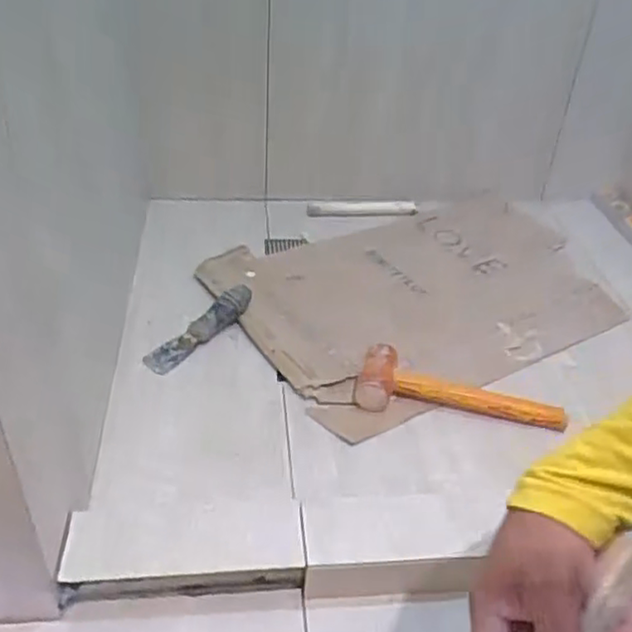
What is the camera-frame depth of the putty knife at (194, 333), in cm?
100.8
